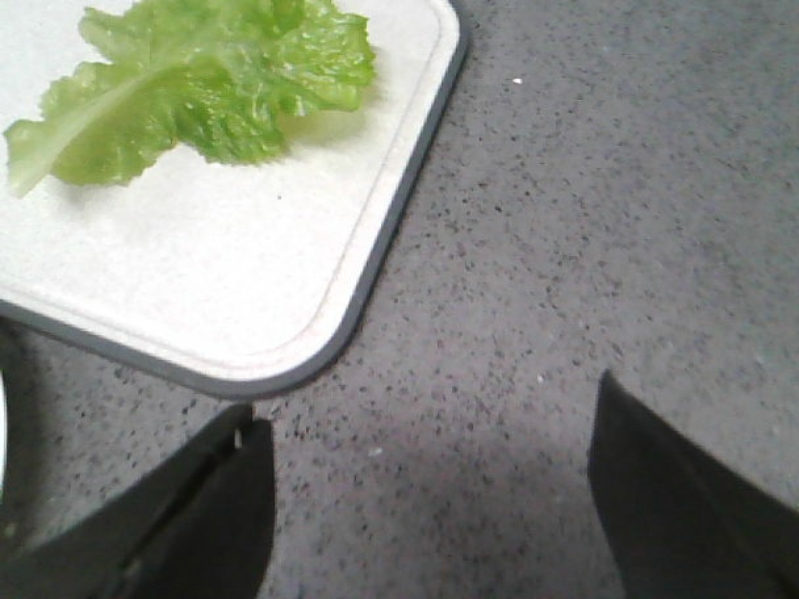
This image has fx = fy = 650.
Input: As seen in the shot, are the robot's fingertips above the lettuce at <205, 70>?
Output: No
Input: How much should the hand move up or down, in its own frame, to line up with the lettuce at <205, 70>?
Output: Up by 52mm
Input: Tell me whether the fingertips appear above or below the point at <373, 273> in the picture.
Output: Below
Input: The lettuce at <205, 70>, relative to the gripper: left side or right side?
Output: Left
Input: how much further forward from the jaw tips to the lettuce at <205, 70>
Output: 193mm
